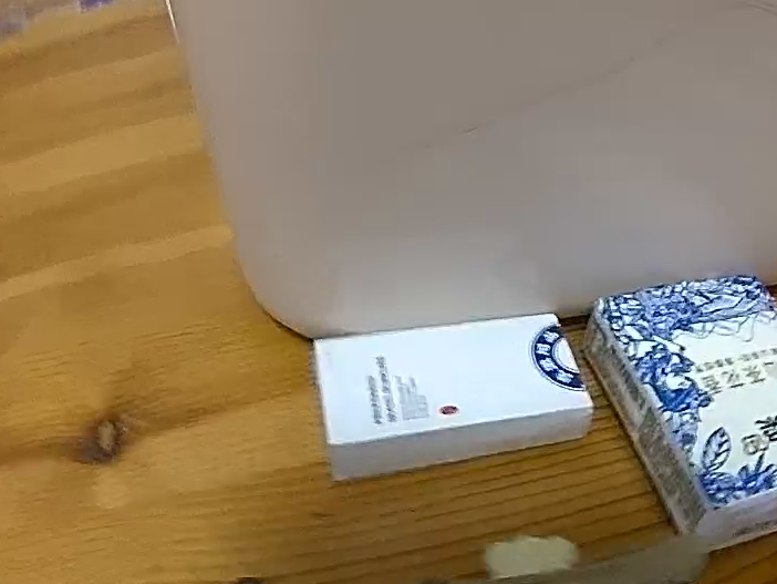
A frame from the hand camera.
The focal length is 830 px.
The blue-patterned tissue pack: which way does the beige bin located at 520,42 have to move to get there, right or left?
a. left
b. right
b
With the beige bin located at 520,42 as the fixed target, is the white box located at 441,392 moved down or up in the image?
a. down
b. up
b
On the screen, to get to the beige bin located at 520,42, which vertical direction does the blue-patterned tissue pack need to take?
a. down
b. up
b
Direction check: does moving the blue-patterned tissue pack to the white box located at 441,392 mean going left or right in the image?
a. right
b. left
b
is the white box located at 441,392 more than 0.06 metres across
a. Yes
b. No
b
